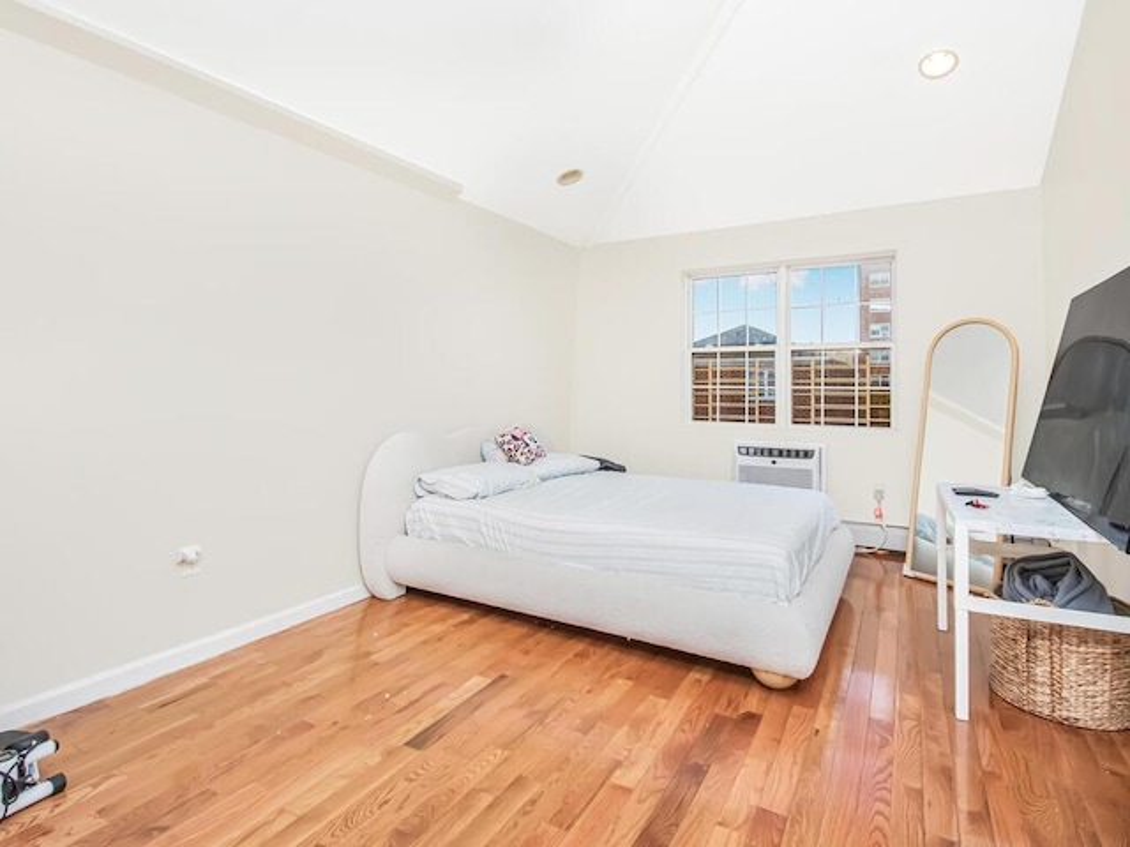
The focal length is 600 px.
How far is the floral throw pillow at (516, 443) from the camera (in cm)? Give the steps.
Opposite edges: (507, 429), (531, 464)
Physical span ≈ 28.0 cm
Apparent span = √((531 - 507)² + (464 - 429)²) = 42 px
Distance = focal length · physical span / apparent span = 600 · 28.0 / 42 = 400.0 cm
